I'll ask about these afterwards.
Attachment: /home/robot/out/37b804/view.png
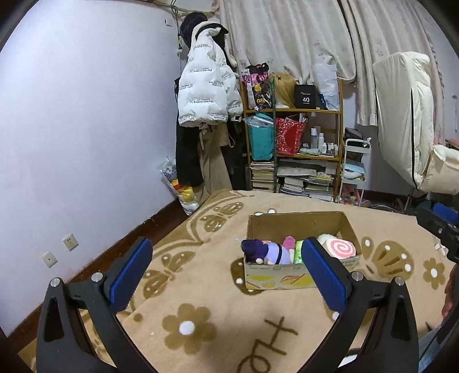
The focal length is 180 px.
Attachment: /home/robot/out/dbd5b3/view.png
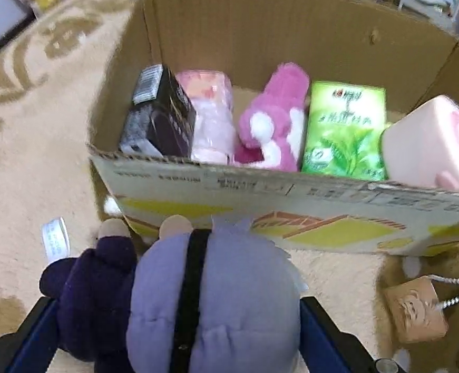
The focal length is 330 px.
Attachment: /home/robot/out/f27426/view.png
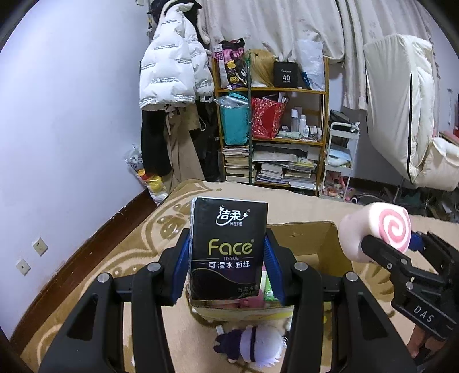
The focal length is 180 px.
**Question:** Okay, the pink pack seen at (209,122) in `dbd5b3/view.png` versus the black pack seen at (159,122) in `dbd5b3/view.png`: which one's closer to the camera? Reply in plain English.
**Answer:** It's the black pack.

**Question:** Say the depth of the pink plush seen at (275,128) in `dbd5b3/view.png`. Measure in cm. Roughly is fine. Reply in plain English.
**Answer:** Close to 20 centimeters.

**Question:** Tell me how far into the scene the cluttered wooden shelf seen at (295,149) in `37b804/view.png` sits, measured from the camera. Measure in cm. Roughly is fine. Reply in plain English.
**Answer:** About 115 centimeters from the camera.

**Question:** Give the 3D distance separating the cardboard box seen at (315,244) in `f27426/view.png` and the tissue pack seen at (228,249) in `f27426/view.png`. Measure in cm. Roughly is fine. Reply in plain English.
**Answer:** Estimated: 30 centimeters.

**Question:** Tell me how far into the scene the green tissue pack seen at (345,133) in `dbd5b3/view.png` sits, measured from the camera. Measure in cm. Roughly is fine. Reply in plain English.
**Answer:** That's 19 centimeters.

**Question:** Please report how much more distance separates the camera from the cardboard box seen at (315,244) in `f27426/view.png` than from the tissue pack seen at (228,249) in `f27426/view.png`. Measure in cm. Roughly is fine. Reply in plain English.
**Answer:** The gap is 22 centimeters.

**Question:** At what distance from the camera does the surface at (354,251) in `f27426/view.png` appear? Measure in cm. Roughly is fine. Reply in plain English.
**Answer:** Looks like 13 centimeters.

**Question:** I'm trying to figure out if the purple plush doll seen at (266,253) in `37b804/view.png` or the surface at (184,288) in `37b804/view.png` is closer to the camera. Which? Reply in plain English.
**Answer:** The purple plush doll seen at (266,253) in `37b804/view.png` is closest.

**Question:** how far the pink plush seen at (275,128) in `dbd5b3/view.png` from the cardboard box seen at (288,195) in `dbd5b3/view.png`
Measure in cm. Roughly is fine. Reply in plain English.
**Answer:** They're about 7 centimeters apart.

